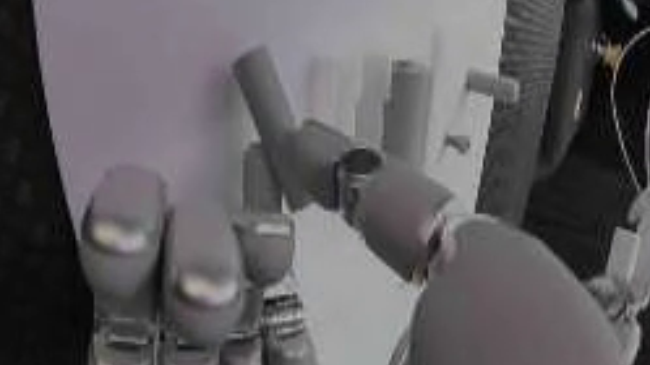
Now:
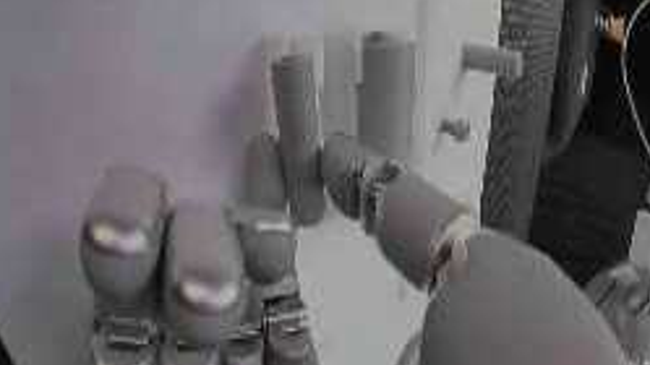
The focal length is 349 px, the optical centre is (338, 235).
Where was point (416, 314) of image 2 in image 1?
[407, 309]
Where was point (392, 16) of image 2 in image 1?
[413, 46]
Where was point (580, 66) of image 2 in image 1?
[575, 90]
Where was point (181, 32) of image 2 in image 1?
[249, 45]
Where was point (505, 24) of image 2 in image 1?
[505, 52]
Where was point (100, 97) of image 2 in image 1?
[182, 91]
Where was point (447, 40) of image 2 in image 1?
[453, 65]
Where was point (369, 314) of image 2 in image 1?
[373, 303]
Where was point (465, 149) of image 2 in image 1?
[464, 162]
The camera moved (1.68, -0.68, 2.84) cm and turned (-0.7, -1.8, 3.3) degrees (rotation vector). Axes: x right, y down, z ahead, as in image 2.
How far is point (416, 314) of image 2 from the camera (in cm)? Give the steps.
Match in image 1: (407, 309)
Lens distortion: too large to triangulate
Depth by eye: about 30.3 cm
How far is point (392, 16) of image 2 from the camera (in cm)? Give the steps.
Match in image 1: (413, 46)
Lens distortion: too large to triangulate
Depth by eye: about 17.5 cm
